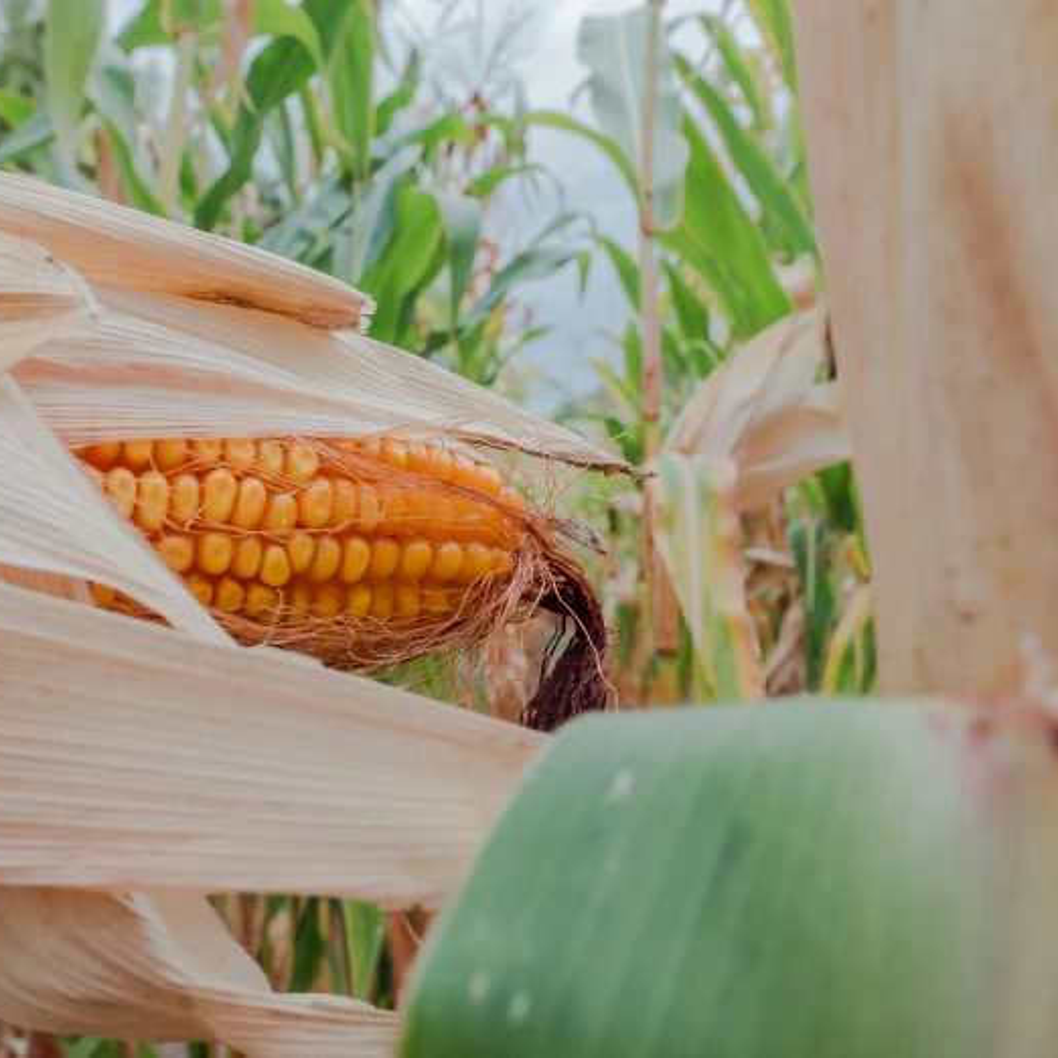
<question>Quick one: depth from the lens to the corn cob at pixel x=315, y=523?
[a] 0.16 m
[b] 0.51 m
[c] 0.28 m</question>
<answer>c</answer>
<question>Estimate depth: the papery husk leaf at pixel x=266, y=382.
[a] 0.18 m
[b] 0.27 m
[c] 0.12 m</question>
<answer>b</answer>
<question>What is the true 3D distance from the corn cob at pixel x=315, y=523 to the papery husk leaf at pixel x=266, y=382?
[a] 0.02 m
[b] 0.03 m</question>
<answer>b</answer>
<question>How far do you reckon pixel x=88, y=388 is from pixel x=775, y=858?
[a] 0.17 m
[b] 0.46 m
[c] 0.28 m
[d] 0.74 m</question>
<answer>a</answer>
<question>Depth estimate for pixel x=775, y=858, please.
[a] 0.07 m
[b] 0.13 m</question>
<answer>b</answer>
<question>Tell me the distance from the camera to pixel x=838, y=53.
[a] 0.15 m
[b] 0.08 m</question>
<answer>a</answer>
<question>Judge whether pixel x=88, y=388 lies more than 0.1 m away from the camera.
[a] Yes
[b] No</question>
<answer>a</answer>
